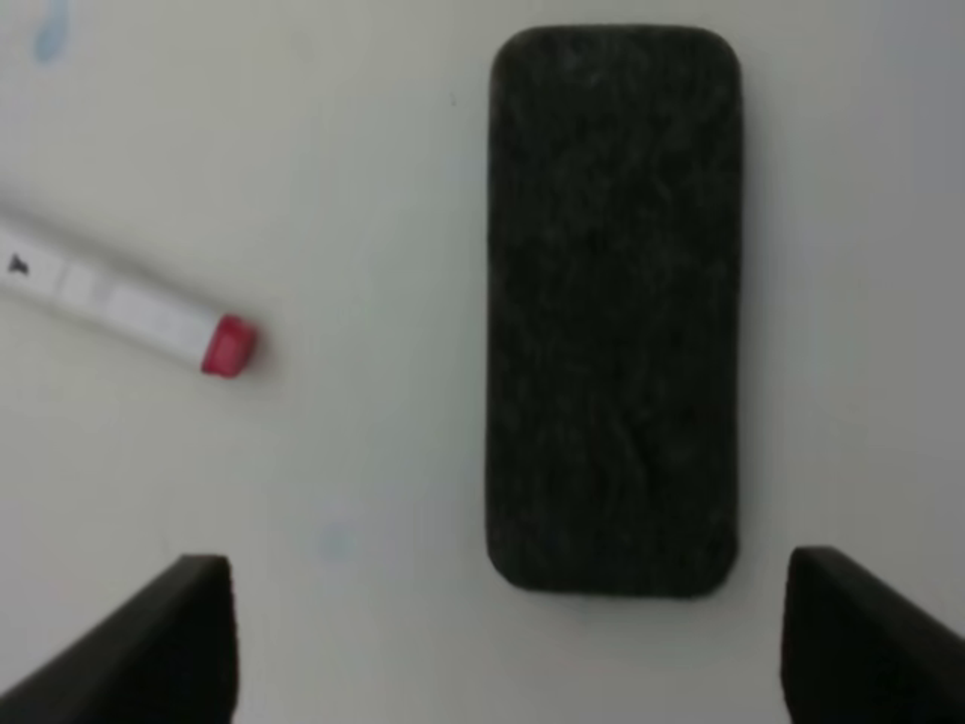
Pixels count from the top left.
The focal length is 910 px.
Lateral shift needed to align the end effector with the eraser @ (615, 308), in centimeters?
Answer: 2.3 to the right
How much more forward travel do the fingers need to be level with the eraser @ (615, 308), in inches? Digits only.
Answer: 2.9
